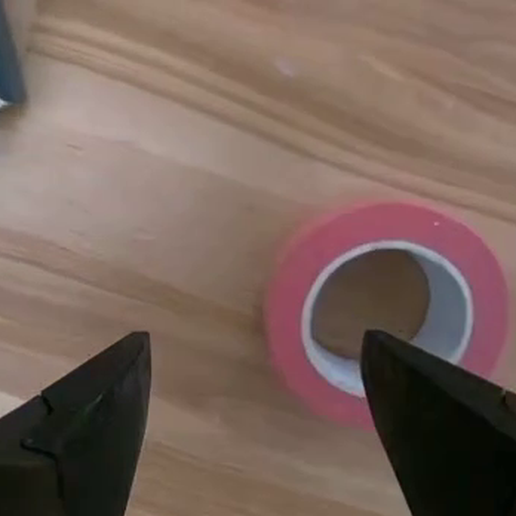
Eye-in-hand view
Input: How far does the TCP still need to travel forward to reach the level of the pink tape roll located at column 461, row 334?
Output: Approximately 0.6 inches
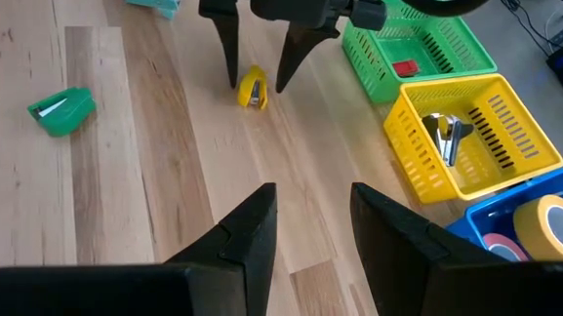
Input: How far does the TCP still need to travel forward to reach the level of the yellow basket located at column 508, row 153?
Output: Approximately 8.7 inches
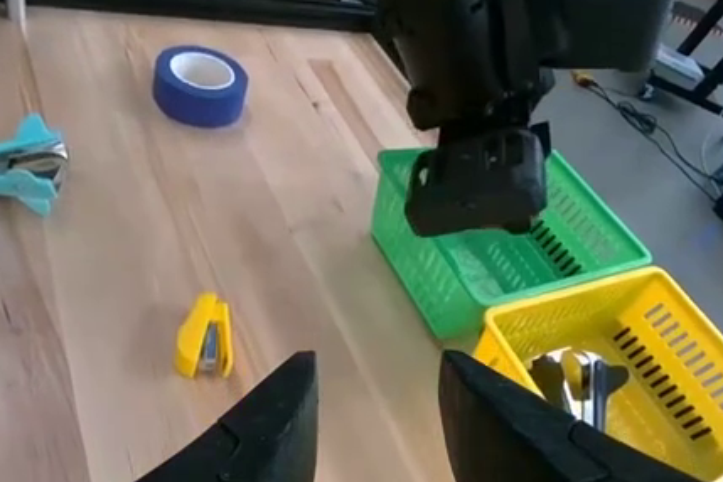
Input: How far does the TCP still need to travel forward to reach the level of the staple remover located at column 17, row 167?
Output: Approximately 7.3 inches
